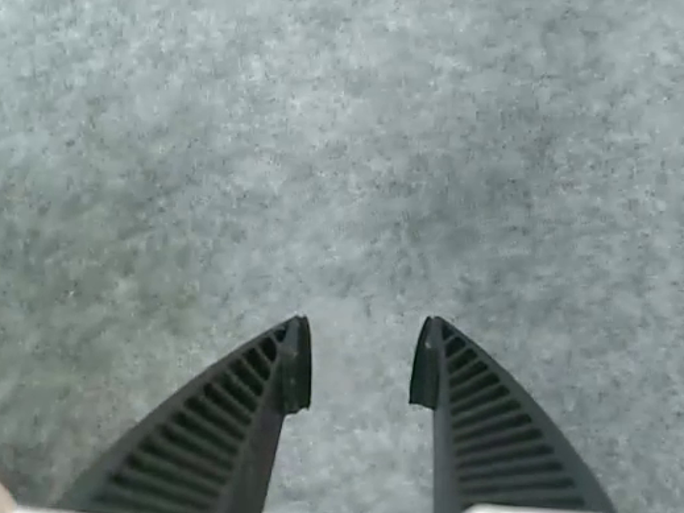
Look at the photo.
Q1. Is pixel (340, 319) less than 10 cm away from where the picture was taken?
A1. No

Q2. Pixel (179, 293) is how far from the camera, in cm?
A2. 20.3

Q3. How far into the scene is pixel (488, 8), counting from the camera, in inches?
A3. 8.2

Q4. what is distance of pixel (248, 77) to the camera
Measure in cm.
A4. 21.0

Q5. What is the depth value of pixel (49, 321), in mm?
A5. 206

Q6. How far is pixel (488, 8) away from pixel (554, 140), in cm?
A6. 5.2

